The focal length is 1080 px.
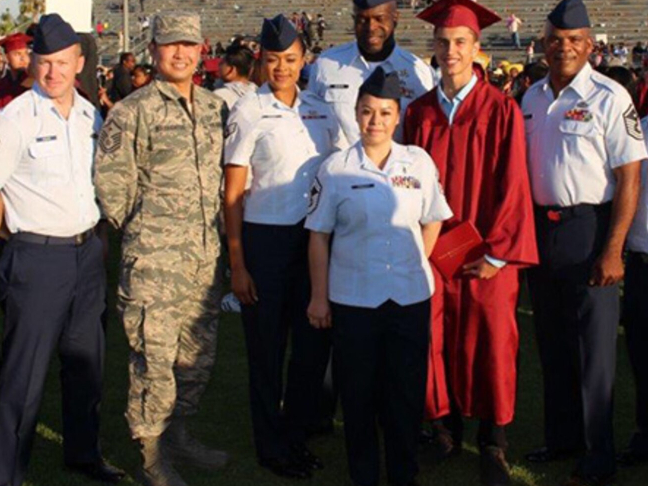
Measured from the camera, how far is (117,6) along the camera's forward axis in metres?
47.5

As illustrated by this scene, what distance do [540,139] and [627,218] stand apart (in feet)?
1.89

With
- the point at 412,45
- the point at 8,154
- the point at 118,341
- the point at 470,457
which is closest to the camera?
the point at 8,154

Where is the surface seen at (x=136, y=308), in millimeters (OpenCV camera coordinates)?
(-839, 295, 4870)

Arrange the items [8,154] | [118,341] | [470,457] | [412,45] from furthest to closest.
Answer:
[412,45], [118,341], [470,457], [8,154]

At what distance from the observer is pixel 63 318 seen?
4869 mm

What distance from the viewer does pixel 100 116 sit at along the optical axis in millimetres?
5202

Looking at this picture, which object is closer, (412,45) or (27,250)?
(27,250)

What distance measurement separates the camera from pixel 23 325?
4.76 m

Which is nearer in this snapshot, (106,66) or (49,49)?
(49,49)

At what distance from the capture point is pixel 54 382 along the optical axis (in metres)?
6.96

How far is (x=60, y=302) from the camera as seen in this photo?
4803 mm

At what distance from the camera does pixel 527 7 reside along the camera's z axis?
128 ft

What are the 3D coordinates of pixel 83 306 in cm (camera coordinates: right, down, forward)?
(-109, 29, 495)

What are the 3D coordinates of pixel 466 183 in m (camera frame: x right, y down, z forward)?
(0.67, -0.28, 5.01)

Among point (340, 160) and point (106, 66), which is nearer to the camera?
point (340, 160)

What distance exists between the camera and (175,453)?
546cm

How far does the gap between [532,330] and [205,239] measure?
155 inches

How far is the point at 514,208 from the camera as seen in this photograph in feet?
16.0

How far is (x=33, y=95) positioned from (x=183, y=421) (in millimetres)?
1778

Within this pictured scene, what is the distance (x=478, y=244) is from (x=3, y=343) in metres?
2.18

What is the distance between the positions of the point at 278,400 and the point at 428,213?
1282mm

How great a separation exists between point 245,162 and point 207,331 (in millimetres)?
835
